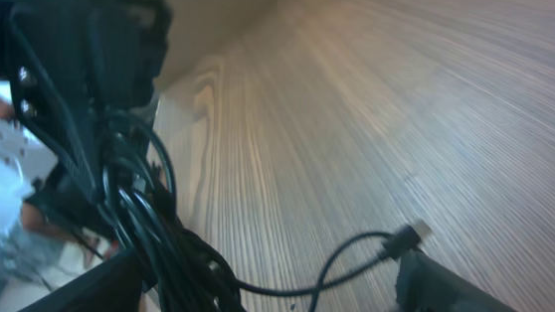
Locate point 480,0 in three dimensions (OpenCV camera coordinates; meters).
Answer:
(0.232, -0.178, 0.362)

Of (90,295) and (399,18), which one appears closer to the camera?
(90,295)

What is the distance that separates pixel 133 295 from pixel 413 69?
36.2cm

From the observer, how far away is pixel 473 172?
0.831 ft

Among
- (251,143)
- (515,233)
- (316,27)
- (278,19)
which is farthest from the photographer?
(278,19)

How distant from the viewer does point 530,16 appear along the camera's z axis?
30.8 centimetres

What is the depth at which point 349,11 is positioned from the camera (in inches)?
21.27

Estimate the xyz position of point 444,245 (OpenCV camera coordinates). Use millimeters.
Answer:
(121, 65, 235)

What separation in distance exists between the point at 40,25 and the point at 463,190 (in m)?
0.280

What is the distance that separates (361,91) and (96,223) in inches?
15.45

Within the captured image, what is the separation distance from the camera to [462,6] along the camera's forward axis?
1.232 feet

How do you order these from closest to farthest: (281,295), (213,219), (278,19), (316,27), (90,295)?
(90,295)
(281,295)
(213,219)
(316,27)
(278,19)

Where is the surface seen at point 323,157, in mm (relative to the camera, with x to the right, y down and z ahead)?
(52, 2, 367)

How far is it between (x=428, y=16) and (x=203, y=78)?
54.3 centimetres

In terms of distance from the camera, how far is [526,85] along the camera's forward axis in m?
0.269

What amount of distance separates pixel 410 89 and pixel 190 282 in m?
0.316

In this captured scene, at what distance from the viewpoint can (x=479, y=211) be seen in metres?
0.235

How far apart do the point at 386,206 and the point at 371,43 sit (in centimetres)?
26.0

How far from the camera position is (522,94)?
26.7 centimetres

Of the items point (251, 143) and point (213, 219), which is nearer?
point (213, 219)

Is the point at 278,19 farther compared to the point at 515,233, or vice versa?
the point at 278,19

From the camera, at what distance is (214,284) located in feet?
0.366

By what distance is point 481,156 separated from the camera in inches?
10.12
